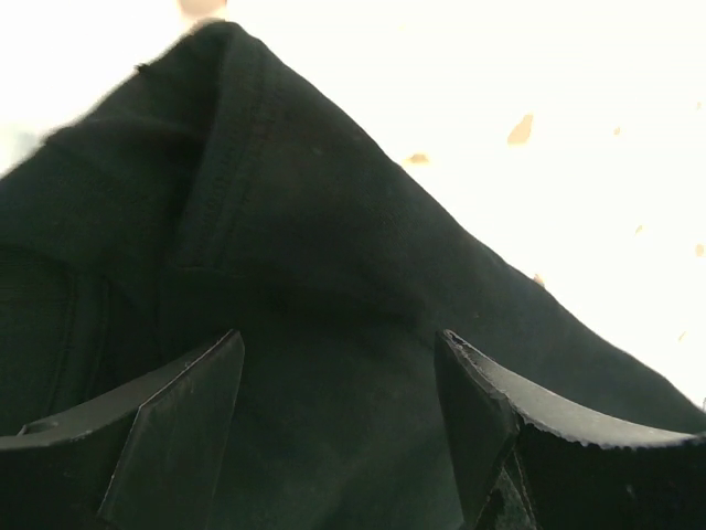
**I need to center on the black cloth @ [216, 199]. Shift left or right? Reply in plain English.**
Going by the photo, left.

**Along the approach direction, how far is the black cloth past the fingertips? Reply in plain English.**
I'd say 1.9 centimeters.

